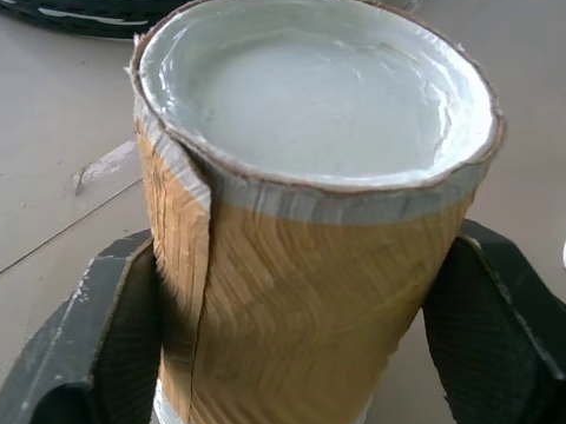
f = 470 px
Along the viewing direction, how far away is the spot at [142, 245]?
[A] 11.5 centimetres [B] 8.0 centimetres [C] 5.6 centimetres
B
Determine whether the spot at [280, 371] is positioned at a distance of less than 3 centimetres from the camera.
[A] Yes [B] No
B
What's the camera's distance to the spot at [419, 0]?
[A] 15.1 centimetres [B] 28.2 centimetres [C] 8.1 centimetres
B
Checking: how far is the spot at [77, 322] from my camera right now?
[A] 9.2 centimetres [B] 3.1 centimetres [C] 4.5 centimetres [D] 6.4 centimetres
D
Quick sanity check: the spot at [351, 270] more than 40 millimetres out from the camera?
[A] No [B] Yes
B
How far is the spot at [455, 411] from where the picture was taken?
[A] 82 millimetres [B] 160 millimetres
A
